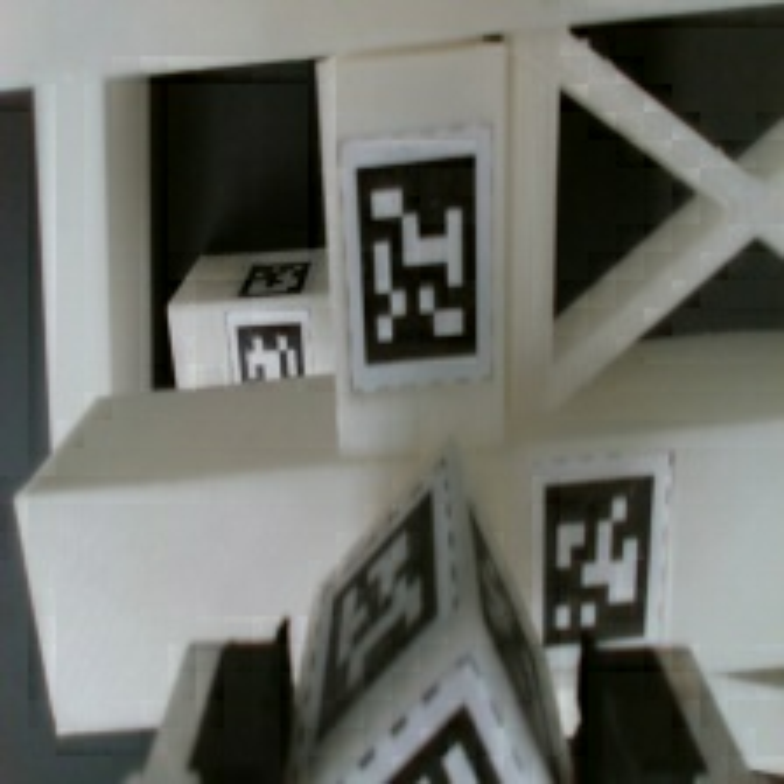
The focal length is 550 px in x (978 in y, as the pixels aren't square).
1. By the rule that equal-sized things look smaller with distance, which of two equal-sized objects at these positions would seem largest, the square tag @ column 418, row 225 or the block @ column 246, row 316?
the square tag
2. Measuring each object's horizontal distance from the right edge of the image, which is closer, the square tag @ column 418, row 225 or the block @ column 246, row 316?
the square tag
3. Filling the blank in 'the square tag @ column 418, row 225 is to the ___ of the block @ column 246, row 316', which word makes it false, left or right?
left
